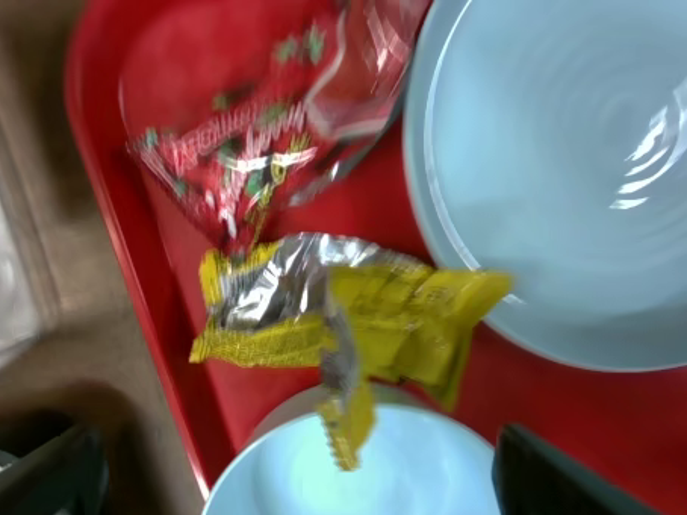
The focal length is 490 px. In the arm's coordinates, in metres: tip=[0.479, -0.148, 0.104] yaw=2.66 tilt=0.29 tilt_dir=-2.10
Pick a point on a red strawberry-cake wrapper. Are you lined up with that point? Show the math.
Red strawberry-cake wrapper: at (261, 100)
Where the gripper would land: (296, 324)
Error right in the image ≈ -0.013 m
Error up in the image ≈ 0.078 m
Image right, in the arm's axes = (cos(yaw), sin(yaw)) = (cos(2.66), sin(2.66)) = (-0.886, 0.463)
Image up, in the arm's axes = (-sin(yaw), cos(yaw)) = (-0.463, -0.886)
Move = error right × image right + error up × image up = -0.013 × (-0.886, 0.463) + 0.078 × (-0.463, -0.886) = (-0.025, -0.075) m
Goal = tip + move = (0.479, -0.148) + (-0.025, -0.075) = (0.454, -0.223) m
Distance to move = √((-0.025)² + (-0.075)²) = 0.079 m
Lined up (within 0.02 m)? 0.079 ≥ 0.02, so no
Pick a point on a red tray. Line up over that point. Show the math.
Red tray: at (651, 426)
Where the gripper would land: (296, 324)
Error right in the image ≈ 0.158 m
Error up in the image ≈ -0.053 m
Image right, in the arm's axes = (cos(yaw), sin(yaw)) = (cos(2.66), sin(2.66)) = (-0.886, 0.463)
Image up, in the arm's axes = (-sin(yaw), cos(yaw)) = (-0.463, -0.886)
Move = error right × image right + error up × image up = 0.158 × (-0.886, 0.463) + (-0.053) × (-0.463, -0.886) = (-0.115, 0.120) m
Goal = tip + move = (0.479, -0.148) + (-0.115, 0.120) = (0.364, -0.028) m
Distance to move = √((-0.115)² + 0.120²) = 0.166 m
Lined up already (within 0.02 m)? 0.166 ≥ 0.02, so no
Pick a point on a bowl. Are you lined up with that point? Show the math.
Bowl: at (596, 111)
Where the gripper would land: (296, 324)
Error right in the image ≈ 0.114 m
Error up in the image ≈ 0.081 m
Image right, in the arm's axes = (cos(yaw), sin(yaw)) = (cos(2.66), sin(2.66)) = (-0.886, 0.463)
Image up, in the arm's axes = (-sin(yaw), cos(yaw)) = (-0.463, -0.886)
Move = error right × image right + error up × image up = 0.114 × (-0.886, 0.463) + 0.081 × (-0.463, -0.886) = (-0.139, -0.019) m
Goal = tip + move = (0.479, -0.148) + (-0.139, -0.019) = (0.340, -0.167) m
Distance to move = √((-0.139)² + (-0.019)²) = 0.140 m
Lined up (within 0.02 m)? 0.140 ≥ 0.02, so no
